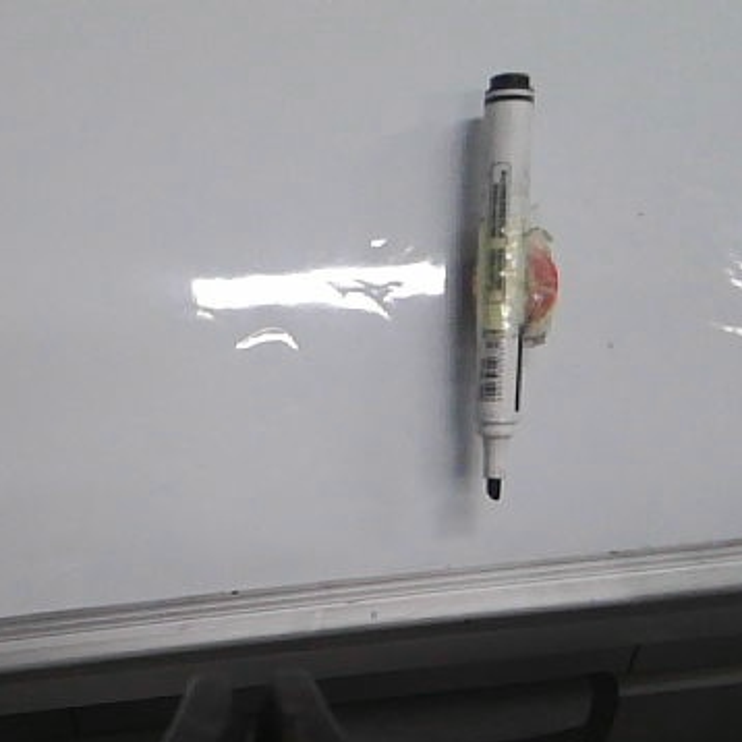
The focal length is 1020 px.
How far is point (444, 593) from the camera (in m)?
0.361
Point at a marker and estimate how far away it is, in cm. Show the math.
Location: (508, 102)
Edge pixels: (493, 498), (509, 73)
Apparent size = √((509 − 493)² + (498 − 73)²) = 425 px
Real size ≈ 13.5 cm
Distance from the camera = focal length × real size ÷ apparent size = 1020 × 13.5 ÷ 425 = 32.4 cm
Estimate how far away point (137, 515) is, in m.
0.348
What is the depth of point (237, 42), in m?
0.334
